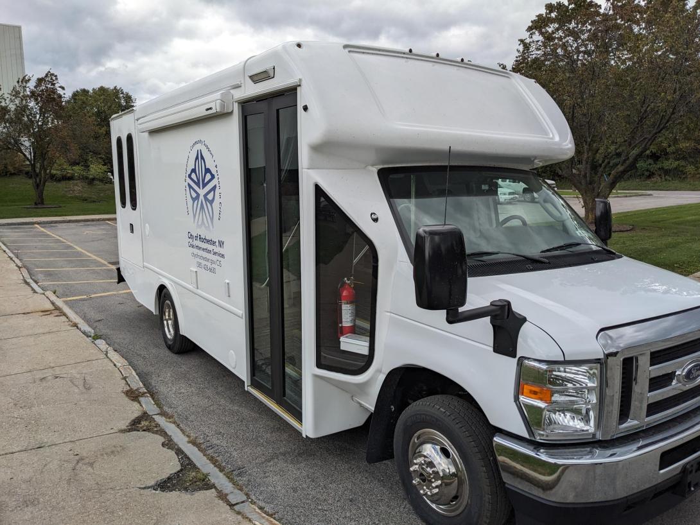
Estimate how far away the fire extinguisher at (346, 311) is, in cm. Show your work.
Edge pixels: (346, 278), (346, 336)
True span ≈ 36.7 cm
Span in the image = 336 - 278 = 58 px
Focal length ≈ 570 px
Depth = focal length * true span / span in the image = 570 * 36.7 / 58 = 360.7 cm
